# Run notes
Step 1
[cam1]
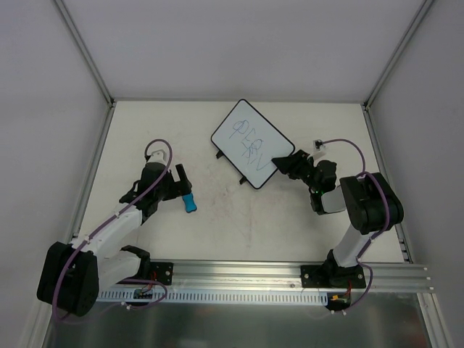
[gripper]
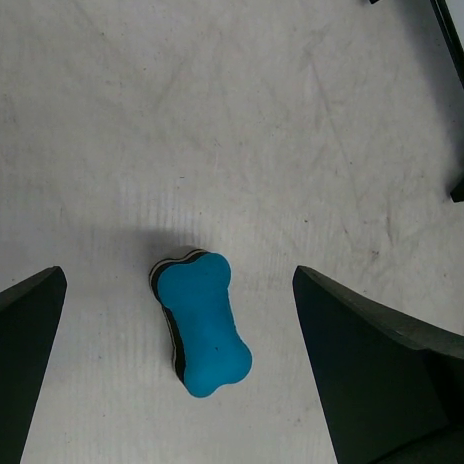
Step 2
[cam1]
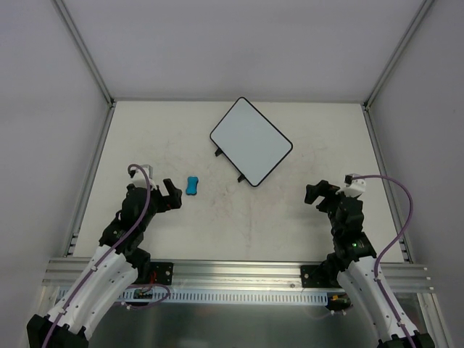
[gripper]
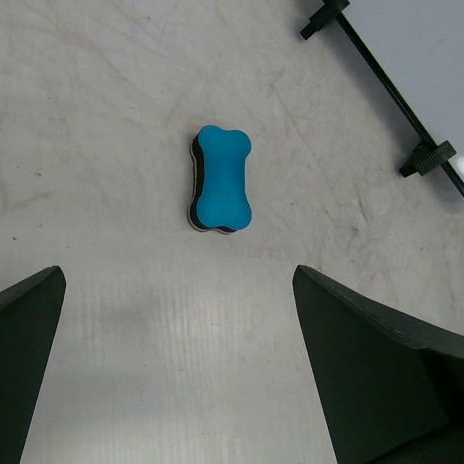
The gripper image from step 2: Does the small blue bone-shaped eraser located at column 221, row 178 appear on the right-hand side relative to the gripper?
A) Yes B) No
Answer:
A)
